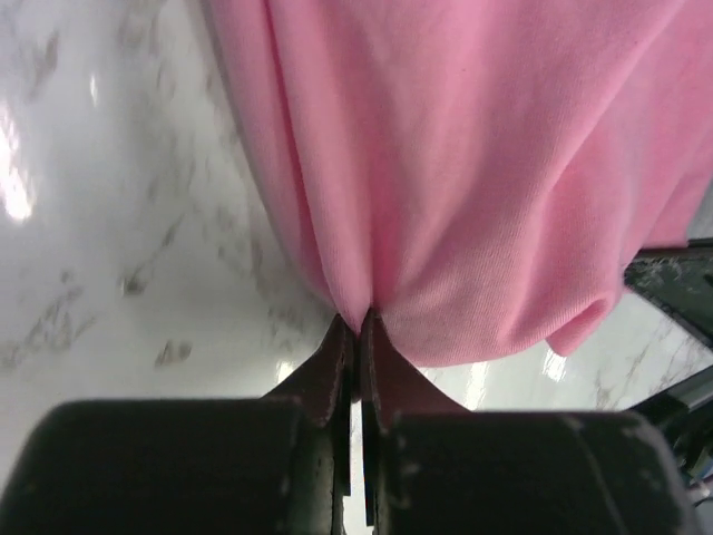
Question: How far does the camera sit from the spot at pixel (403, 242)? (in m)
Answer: Around 0.138 meters.

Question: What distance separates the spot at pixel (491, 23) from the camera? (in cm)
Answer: That's 12.4 centimeters.

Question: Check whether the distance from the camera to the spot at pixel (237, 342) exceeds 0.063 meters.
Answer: yep

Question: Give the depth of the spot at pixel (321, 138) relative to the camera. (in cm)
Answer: I'd say 11.6 centimeters.

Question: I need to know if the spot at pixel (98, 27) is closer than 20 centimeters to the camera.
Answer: yep

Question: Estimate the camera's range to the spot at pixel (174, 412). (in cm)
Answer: Somewhere near 3.4 centimeters.

